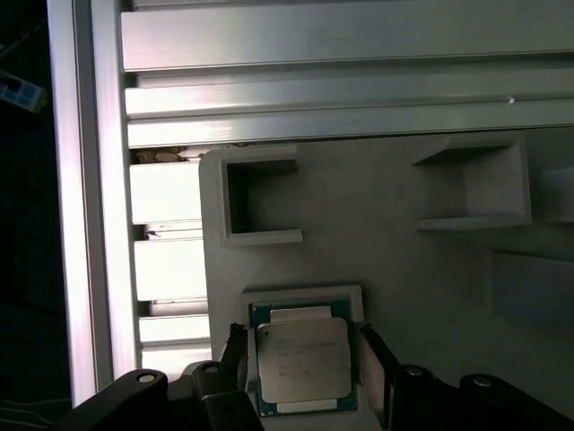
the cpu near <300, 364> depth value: 165 mm
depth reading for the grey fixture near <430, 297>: 181 mm
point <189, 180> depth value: 185 mm
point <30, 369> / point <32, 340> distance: 86 mm
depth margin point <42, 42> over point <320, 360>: 839 mm
